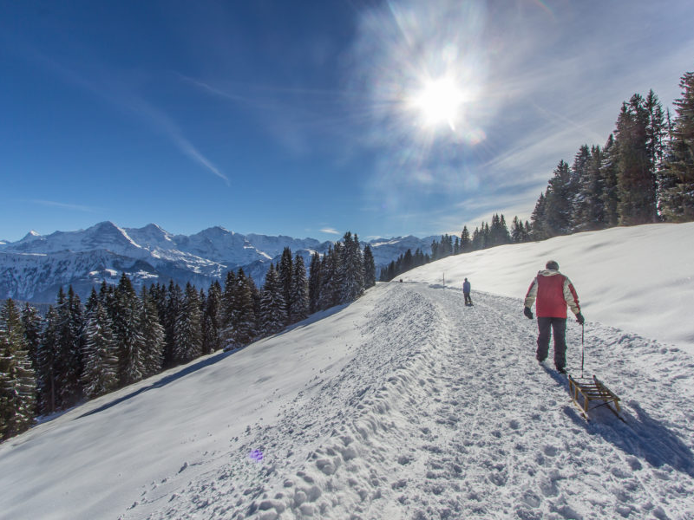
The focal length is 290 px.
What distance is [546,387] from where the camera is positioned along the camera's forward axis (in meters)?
6.20

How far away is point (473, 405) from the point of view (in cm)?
587

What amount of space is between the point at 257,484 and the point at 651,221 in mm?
47271

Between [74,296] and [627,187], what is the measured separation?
7276cm

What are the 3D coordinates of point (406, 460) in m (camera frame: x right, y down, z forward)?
(0.94, 3.16, 4.54)

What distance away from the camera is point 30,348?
36.7m

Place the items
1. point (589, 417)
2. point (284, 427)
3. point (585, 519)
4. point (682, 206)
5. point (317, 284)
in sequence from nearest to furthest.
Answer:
point (585, 519) < point (589, 417) < point (284, 427) < point (682, 206) < point (317, 284)

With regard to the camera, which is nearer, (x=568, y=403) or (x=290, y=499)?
(x=290, y=499)

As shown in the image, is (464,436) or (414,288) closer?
(464,436)

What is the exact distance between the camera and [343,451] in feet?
15.0

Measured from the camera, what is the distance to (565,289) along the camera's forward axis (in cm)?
705

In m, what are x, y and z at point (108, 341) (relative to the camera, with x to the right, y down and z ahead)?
(-26.52, 9.14, 33.31)

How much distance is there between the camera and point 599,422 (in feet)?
15.7

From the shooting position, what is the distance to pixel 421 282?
177 feet

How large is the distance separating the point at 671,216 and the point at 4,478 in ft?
162

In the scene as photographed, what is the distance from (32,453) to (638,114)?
62453mm

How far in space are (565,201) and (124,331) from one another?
7210 centimetres

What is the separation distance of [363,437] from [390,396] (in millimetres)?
1395

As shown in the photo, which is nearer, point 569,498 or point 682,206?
point 569,498

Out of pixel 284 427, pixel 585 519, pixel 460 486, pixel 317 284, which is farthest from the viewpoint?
pixel 317 284

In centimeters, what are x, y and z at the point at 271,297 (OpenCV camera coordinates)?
(-1174, 606, 4631)

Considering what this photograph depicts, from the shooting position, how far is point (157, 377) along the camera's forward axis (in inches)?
1414

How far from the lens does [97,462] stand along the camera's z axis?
458 inches
